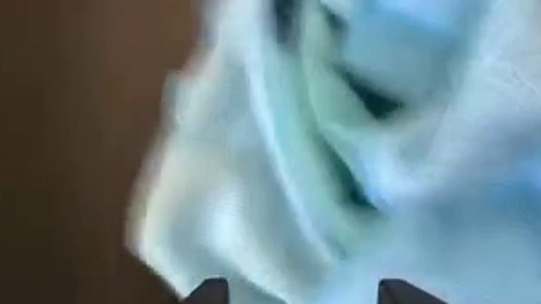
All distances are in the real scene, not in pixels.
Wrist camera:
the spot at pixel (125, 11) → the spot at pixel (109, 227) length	6 in
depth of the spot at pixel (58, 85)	15 in
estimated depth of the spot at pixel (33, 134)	15 in
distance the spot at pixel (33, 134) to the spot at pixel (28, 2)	4 in
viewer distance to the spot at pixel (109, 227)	14 in
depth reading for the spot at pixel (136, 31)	16 in
